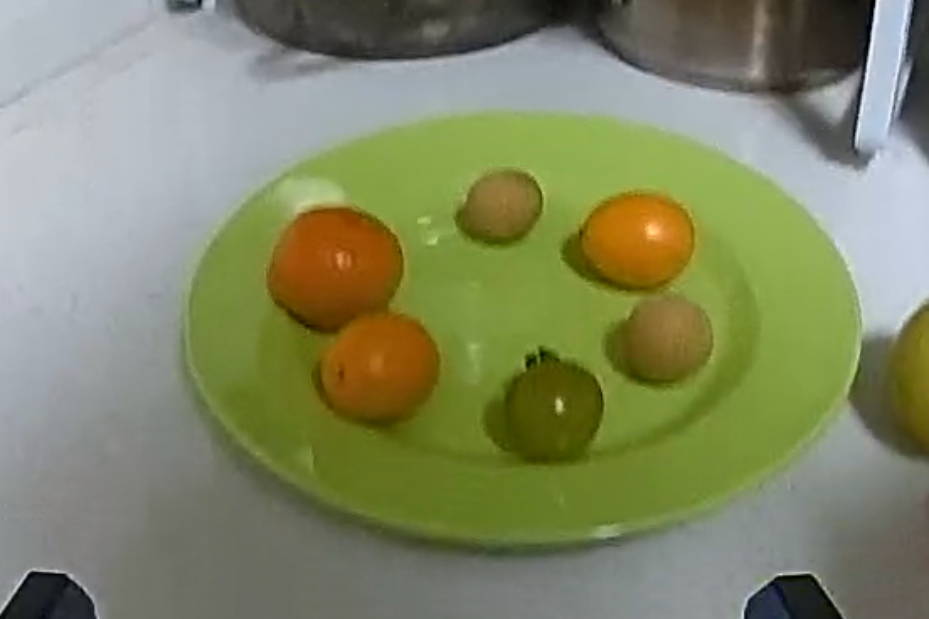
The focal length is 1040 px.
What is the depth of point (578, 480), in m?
0.278
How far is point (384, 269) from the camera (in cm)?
33.3
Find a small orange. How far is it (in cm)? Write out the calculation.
Position in the image: (332, 271)
Opposite edges: (306, 326), (363, 213)
Size in pixels = √((363 − 306)² + (326 − 213)²) = 127 px
Actual size ≈ 4.1 cm
Distance = focal length × actual size ÷ size in pixels = 1040 × 4.1 ÷ 127 = 33.6 cm
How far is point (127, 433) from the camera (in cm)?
31.9
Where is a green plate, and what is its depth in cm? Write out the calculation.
Position in the image: (781, 301)
Opposite edges: (185, 330), (859, 330)
Size in pixels = 859 − 185 = 674 px
Actual size ≈ 21.5 cm
Distance = focal length × actual size ÷ size in pixels = 1040 × 21.5 ÷ 674 = 33.2 cm
